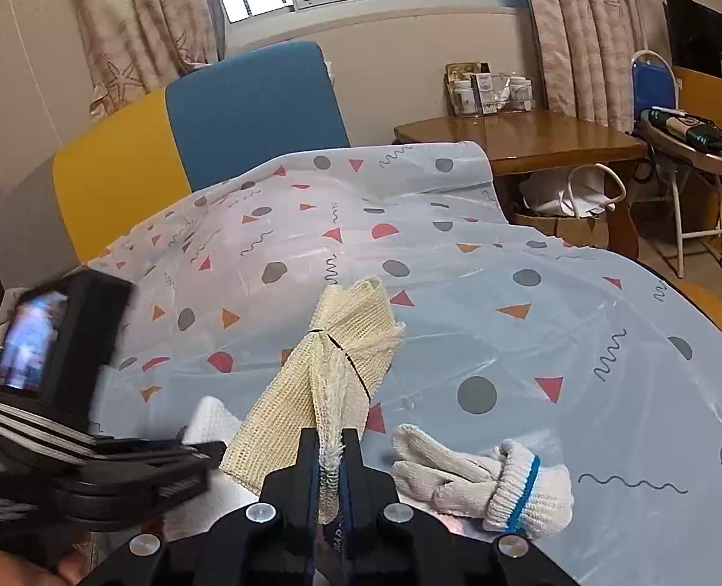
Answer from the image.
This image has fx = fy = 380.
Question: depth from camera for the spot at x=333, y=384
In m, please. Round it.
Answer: 0.14 metres

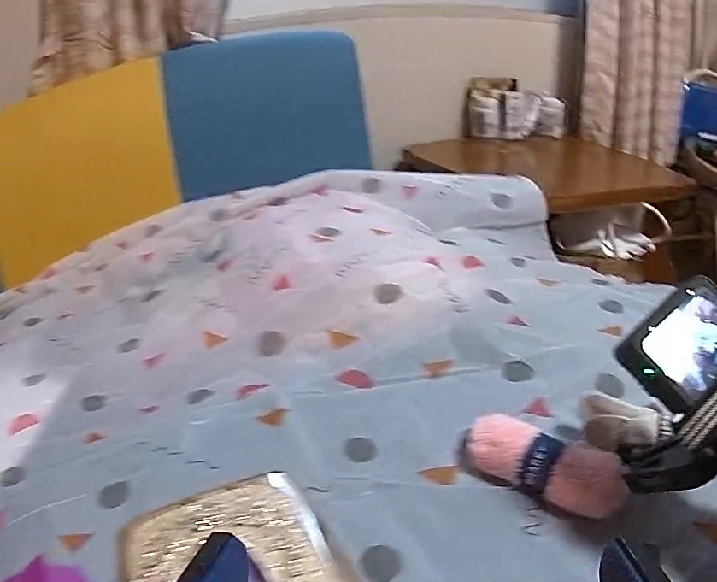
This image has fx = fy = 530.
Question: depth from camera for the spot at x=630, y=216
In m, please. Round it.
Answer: 1.08 metres

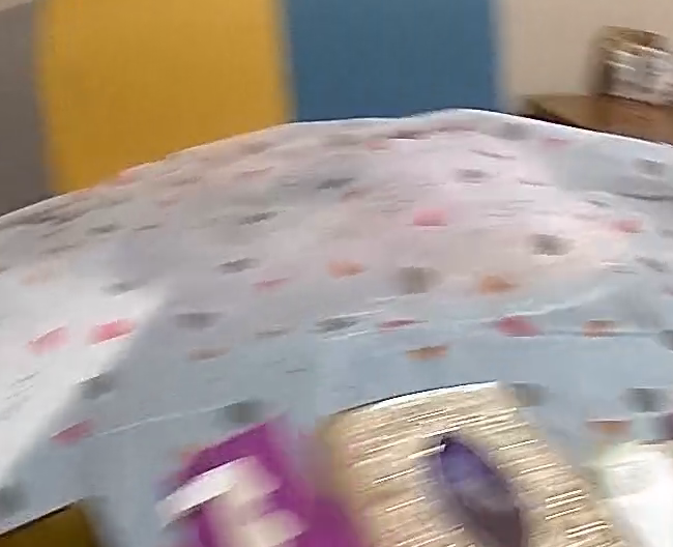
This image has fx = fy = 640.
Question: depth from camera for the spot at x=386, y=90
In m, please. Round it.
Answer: 1.03 metres

